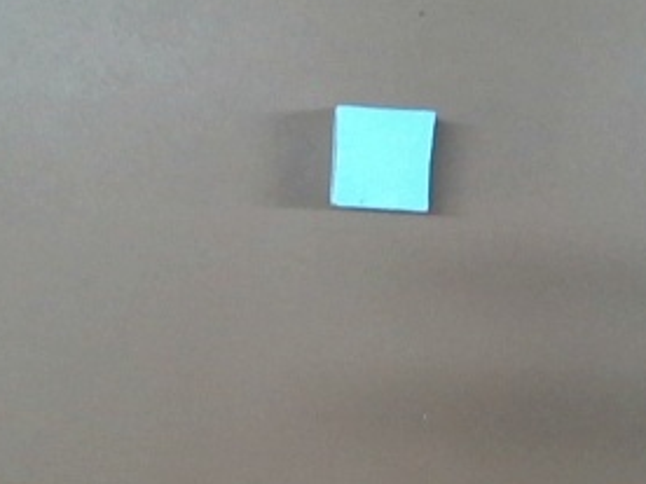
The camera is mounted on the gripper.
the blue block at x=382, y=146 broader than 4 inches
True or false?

False.

